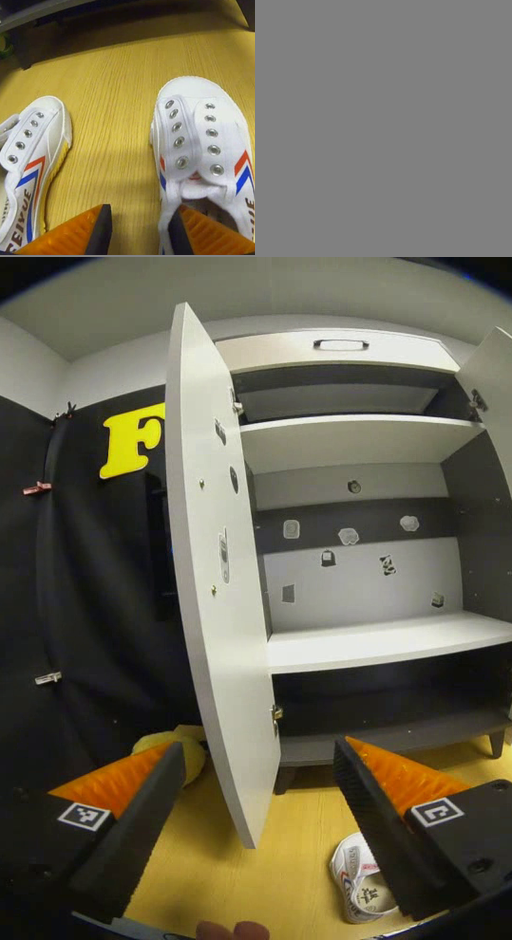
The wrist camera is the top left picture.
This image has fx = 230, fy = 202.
the point at x=90, y=202 depth from viewpoint - 22 cm
the point at x=138, y=247 depth from viewpoint - 18 cm
the point at x=90, y=200 depth from viewpoint - 22 cm
the point at x=70, y=141 depth from viewpoint - 25 cm
the point at x=78, y=141 depth from viewpoint - 27 cm
